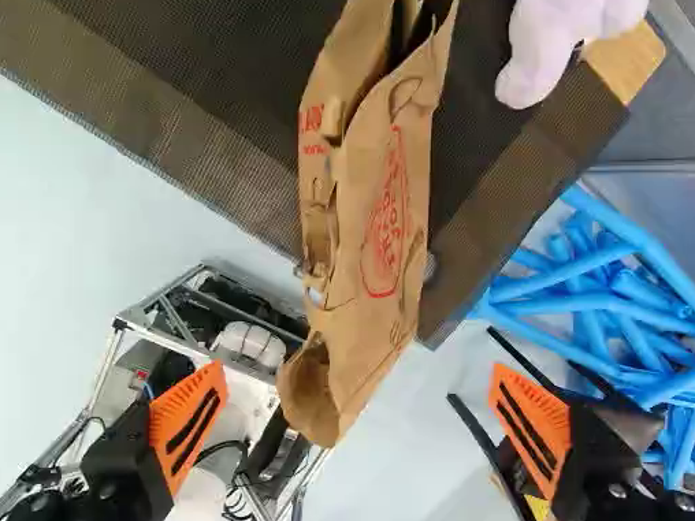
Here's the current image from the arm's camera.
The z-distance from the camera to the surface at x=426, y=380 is 53 inches.
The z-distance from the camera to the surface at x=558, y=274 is 43 inches.
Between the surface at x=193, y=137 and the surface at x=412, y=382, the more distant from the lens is the surface at x=412, y=382.
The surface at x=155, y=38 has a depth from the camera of 19 inches.
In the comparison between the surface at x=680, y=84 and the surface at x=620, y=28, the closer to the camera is the surface at x=620, y=28.
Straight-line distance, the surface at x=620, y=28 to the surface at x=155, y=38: 22 inches.
